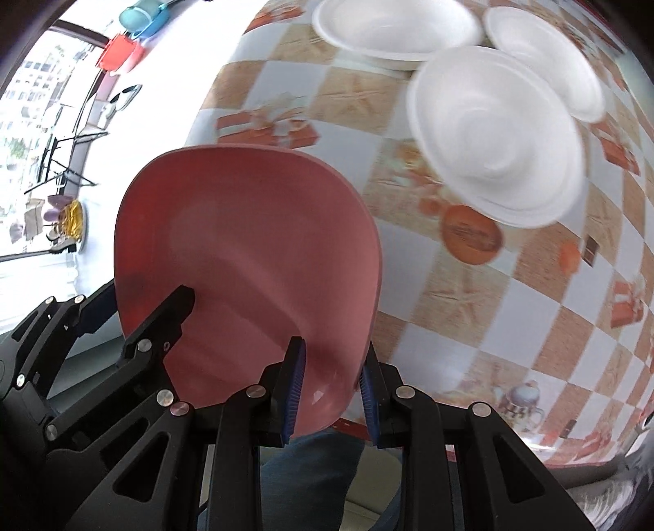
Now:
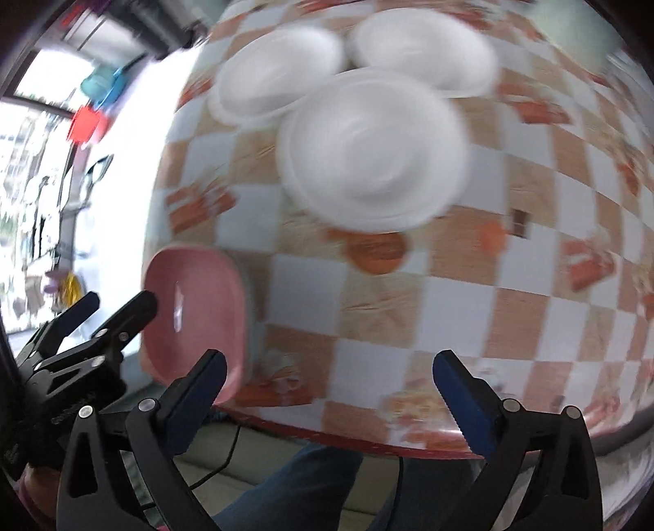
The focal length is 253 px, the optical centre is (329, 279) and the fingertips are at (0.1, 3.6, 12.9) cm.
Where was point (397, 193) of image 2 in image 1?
[503, 186]
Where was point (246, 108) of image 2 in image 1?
[351, 36]
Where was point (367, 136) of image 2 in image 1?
[483, 116]
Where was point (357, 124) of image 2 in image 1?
[478, 101]
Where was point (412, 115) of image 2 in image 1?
[531, 115]
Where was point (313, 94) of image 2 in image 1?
[449, 53]
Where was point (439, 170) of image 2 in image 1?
[552, 179]
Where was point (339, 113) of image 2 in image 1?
[467, 83]
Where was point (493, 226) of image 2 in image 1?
[572, 247]
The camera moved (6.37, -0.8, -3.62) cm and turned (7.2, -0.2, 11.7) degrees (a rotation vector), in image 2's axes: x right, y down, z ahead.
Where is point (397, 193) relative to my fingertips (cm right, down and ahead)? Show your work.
In image 1: (503, 186)
Lens distortion: too large to triangulate
Estimated depth ≈ 18.7 cm
Right of the camera ≈ 5.4 cm
Down from the camera ≈ -6.8 cm
From the fingertips = (right, down, depth) - fingertips = (5.4, -6.8, 18.7) - (0.1, 3.6, 12.9) = (5.3, -10.4, 5.8) cm
Between the fingers? no
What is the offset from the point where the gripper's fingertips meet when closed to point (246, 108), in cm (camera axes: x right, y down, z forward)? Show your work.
In image 1: (351, 36)
Lens distortion: too large to triangulate
Estimated depth ≈ 19.7 cm
Right of the camera ≈ -8.2 cm
Down from the camera ≈ -16.9 cm
From the fingertips = (right, down, depth) - fingertips = (-8.2, -16.9, 19.7) - (0.1, 3.6, 12.9) = (-8.3, -20.5, 6.8) cm
Between the fingers? no
